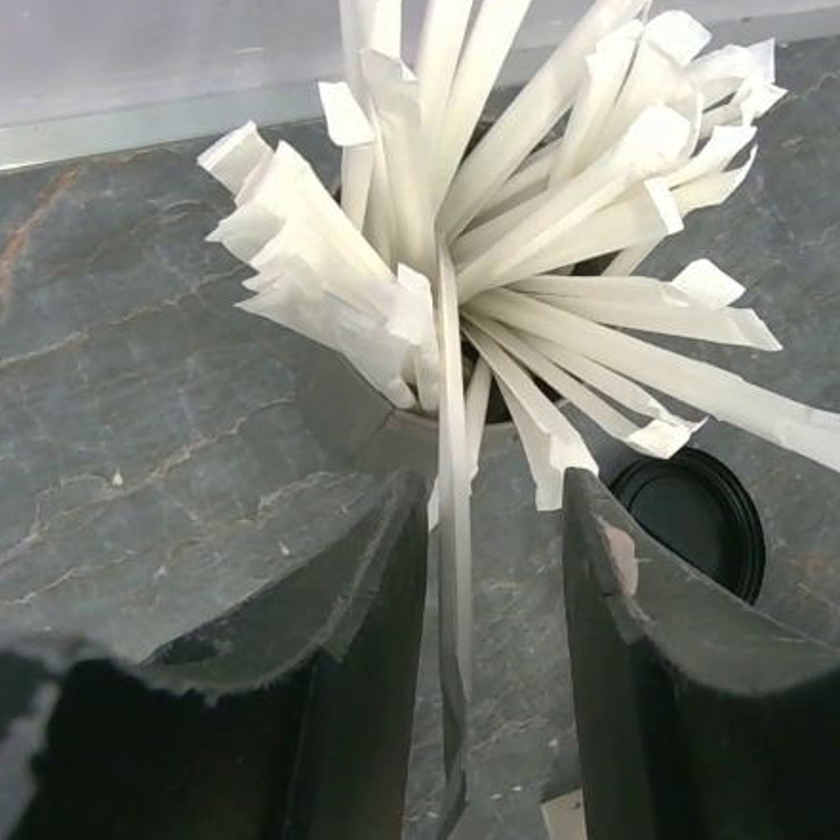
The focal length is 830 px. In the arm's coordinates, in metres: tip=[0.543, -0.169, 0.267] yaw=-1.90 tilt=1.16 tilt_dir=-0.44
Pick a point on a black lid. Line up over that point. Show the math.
Black lid: pixel (682, 496)
Going straight down, the gripper lands at: (367, 560)
Offset right in the image: about 0.157 m
Offset up in the image: about 0.032 m
Image right, in the arm's axes = (cos(yaw), sin(yaw)) = (cos(-1.90), sin(-1.90)) = (-0.323, -0.946)
Image up, in the arm's axes = (-sin(yaw), cos(yaw)) = (0.946, -0.323)
Move = offset right * image right + offset up * image up = 0.157 * (-0.323, -0.946) + 0.032 * (0.946, -0.323) = (-0.020, -0.159) m
Target = tip + move = (0.543, -0.169) + (-0.020, -0.159) = (0.523, -0.328) m
Distance to move = sqrt((-0.020)^2 + (-0.159)^2) = 0.160 m
Already lined up (within 0.02 m)? 0.160 >= 0.02, so no
